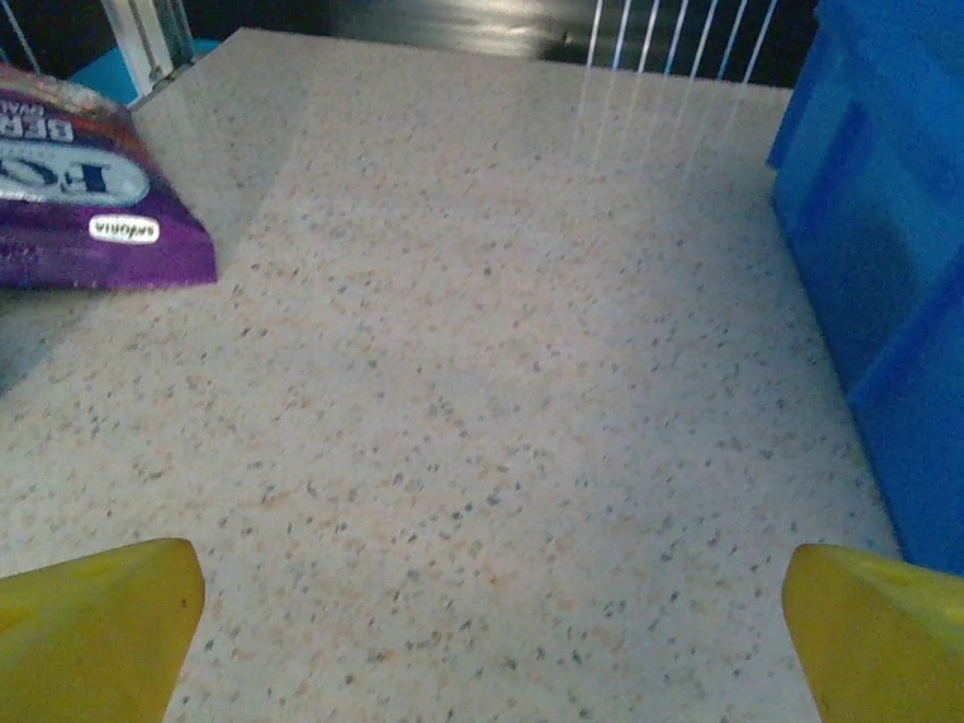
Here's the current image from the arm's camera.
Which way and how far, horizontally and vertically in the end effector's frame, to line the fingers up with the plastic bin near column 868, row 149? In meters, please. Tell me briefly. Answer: Go 0.131 meters right and 0.046 meters up.
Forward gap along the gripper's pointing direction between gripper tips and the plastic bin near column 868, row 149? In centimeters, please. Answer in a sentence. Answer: Projected onto the approach axis, the distance from the fingertips to the plastic bin near column 868, row 149 comes to 15.0 centimeters.
